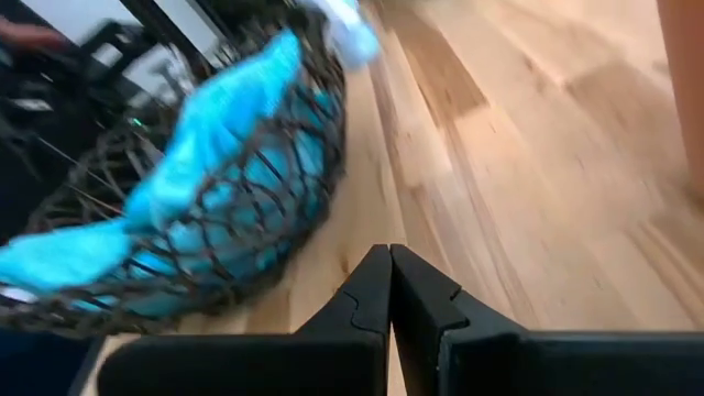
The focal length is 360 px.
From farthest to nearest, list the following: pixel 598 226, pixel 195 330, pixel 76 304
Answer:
1. pixel 195 330
2. pixel 76 304
3. pixel 598 226

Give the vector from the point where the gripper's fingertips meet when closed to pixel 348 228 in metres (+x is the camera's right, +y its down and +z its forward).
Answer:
(-0.019, 0.003, 0.160)

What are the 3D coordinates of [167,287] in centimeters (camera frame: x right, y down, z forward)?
(-11.0, 5.1, 20.4)

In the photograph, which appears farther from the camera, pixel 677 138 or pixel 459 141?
pixel 459 141

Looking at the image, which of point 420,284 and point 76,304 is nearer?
point 420,284

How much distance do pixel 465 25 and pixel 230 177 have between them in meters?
0.306

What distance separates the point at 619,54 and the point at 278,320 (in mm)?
293

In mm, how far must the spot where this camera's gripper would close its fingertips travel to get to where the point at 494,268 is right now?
103

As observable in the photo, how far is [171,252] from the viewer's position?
0.192m

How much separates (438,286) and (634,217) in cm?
14.7

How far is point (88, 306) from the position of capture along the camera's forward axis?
20.0cm

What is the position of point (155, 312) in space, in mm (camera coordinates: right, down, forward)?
(-126, 70, 219)

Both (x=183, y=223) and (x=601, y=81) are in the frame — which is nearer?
(x=183, y=223)

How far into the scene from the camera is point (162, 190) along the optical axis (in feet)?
0.780

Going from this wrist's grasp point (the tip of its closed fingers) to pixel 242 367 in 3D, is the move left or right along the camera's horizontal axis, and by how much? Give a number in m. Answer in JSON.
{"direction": "left", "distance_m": 0.022}

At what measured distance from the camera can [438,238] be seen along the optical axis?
0.724 ft

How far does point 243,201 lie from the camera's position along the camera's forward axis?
20.0 cm

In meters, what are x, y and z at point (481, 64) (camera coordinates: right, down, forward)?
(0.108, -0.119, 0.312)

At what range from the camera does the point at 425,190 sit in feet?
0.825

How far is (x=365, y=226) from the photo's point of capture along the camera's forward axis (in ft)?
0.856

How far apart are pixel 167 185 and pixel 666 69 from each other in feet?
1.052

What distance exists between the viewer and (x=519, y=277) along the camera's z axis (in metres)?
0.179

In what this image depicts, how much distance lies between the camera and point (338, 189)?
30.5 centimetres

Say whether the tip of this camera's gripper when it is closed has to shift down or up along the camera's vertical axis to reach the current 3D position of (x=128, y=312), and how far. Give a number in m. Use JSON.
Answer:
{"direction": "down", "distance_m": 0.049}

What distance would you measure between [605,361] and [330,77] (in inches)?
9.20

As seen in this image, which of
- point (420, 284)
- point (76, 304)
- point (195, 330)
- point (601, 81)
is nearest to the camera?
point (420, 284)

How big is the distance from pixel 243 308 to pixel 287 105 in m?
0.162
